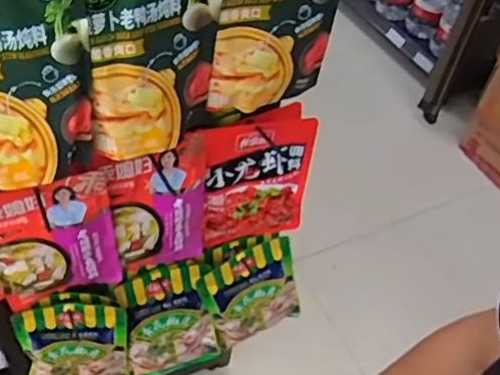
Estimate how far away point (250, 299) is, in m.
1.03
